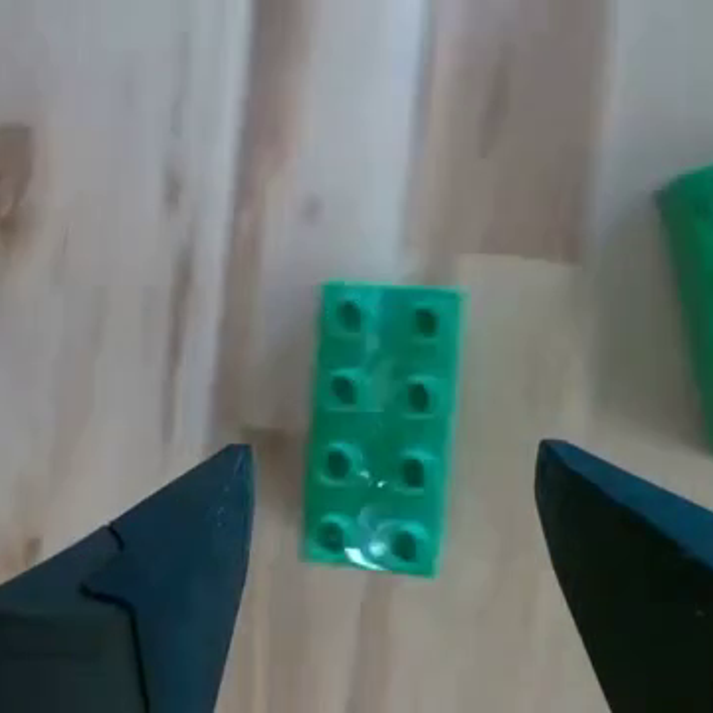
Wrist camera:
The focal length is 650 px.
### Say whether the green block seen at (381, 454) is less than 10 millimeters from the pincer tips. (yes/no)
no

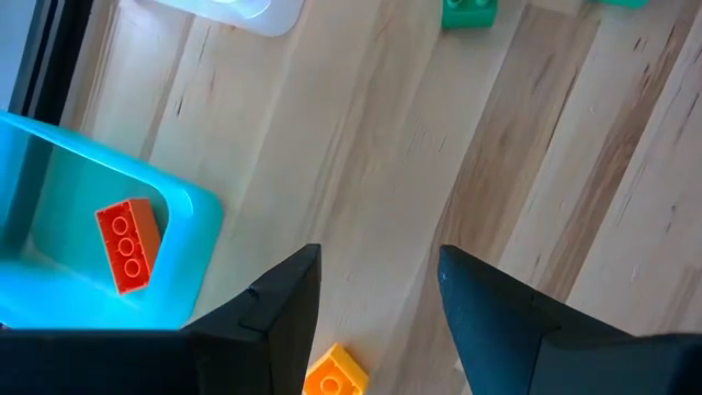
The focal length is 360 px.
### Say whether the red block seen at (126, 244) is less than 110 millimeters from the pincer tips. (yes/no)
no

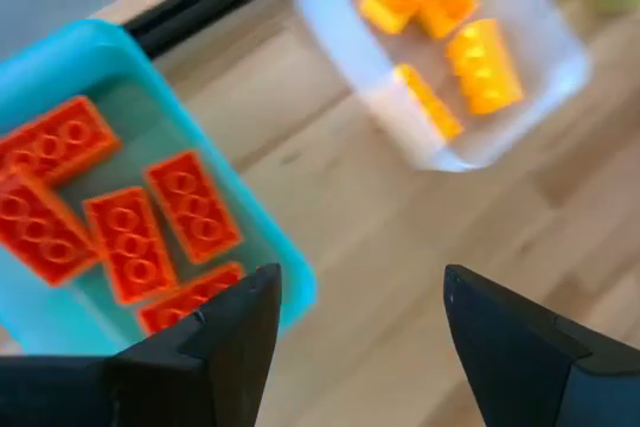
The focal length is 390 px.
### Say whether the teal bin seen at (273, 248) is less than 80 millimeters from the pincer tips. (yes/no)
no

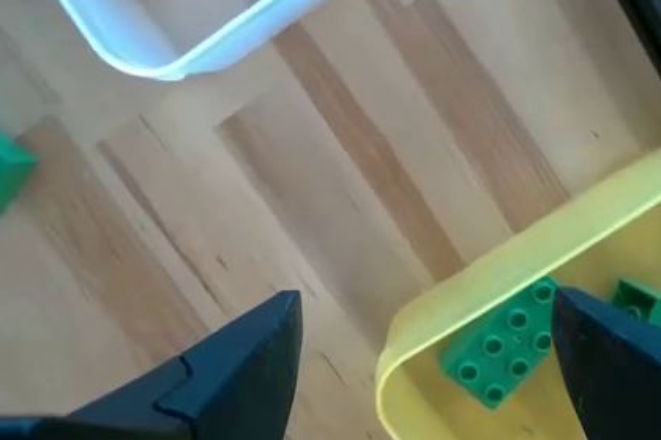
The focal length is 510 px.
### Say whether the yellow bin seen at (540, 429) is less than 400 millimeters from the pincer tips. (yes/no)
yes

